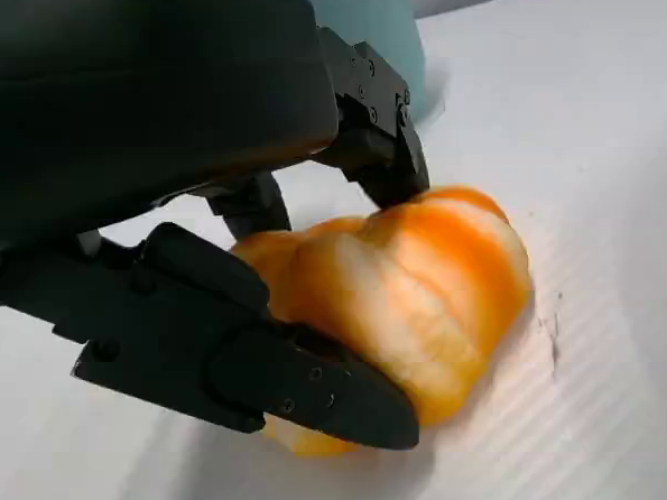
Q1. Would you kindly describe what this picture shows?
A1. A dark robotic gripper is holding a rounded orange and whitish item, which looks like a peeled citrus fruit, over a white surface with a pale teal object behind it.

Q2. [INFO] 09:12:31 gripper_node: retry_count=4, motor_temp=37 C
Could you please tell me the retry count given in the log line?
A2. 4 retries

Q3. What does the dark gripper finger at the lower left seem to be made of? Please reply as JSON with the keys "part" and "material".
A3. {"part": "gripper finger", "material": "plastic or metal"}

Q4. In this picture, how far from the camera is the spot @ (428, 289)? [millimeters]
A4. 113 millimeters

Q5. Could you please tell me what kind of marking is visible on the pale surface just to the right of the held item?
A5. Small dark scuff marks

